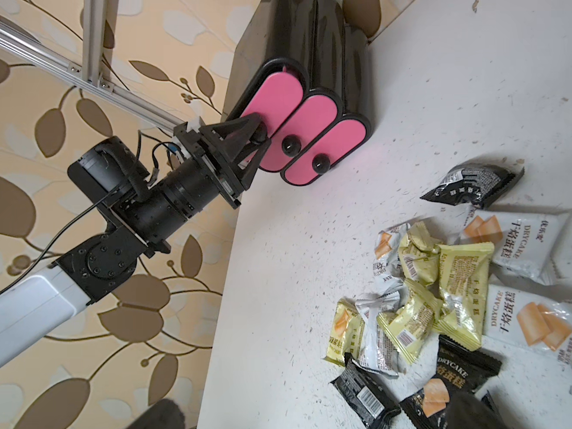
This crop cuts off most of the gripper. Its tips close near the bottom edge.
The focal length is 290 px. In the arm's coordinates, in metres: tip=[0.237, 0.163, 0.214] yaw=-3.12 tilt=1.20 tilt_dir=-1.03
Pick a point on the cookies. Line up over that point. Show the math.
Cookies: at (462, 284)
Where the gripper would land: (541, 417)
Gap right in the image: about -0.022 m
Gap up in the image: about 0.096 m
Image right, in the arm's axes = (cos(yaw), sin(yaw)) = (cos(-3.12), sin(-3.12)) = (-1.000, -0.022)
Image up, in the arm's axes = (-sin(yaw), cos(yaw)) = (0.022, -1.000)
Move = gap right * image right + gap up * image up = -0.022 * (-1.000, -0.022) + 0.096 * (0.022, -1.000) = (0.024, -0.096) m
Goal = tip + move = (0.237, 0.163) + (0.024, -0.096) = (0.261, 0.067) m
Distance to move = sqrt(0.024^2 + (-0.096)^2) = 0.099 m
Lined up to begin with (within 0.02 m)? 0.099 >= 0.02, so no
